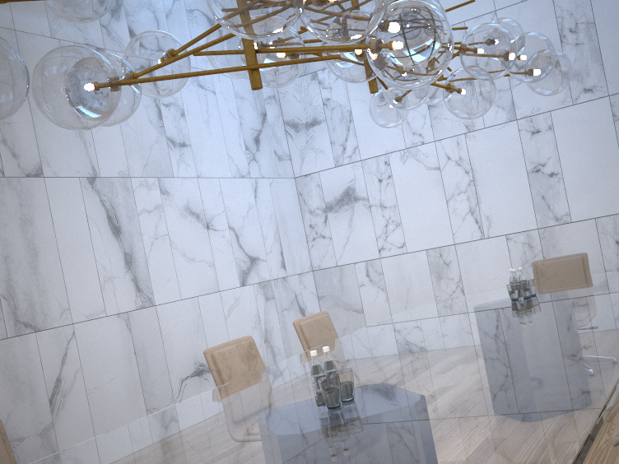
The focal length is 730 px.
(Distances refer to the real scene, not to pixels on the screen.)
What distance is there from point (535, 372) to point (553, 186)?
581 cm

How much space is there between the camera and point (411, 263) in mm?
8903

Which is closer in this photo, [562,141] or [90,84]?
[90,84]

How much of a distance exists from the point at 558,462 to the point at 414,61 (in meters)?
1.26

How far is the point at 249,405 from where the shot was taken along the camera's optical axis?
3096mm

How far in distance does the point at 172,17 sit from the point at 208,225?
230cm

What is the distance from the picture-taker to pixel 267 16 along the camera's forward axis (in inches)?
76.3

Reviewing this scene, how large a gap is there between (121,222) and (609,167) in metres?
5.05

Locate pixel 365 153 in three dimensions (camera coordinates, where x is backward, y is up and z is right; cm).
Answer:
(-913, 98, 70)

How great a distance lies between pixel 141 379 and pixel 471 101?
14.0ft

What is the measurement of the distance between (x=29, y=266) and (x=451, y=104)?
12.3ft

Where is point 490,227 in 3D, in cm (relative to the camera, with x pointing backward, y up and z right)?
(-838, 5, 210)

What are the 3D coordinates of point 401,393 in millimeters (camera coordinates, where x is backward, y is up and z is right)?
(-2701, -606, 344)

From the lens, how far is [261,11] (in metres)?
1.93

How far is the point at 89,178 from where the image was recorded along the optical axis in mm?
6653

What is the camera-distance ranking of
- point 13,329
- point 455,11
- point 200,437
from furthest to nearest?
point 455,11 → point 13,329 → point 200,437

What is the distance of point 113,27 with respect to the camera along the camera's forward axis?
7.29 m

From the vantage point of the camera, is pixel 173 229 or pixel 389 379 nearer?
pixel 389 379

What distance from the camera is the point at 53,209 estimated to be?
6.24m

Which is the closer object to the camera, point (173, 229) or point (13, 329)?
point (13, 329)

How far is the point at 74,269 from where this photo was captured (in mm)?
6309

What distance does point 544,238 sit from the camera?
8.07 m

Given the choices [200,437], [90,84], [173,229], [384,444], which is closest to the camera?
[384,444]
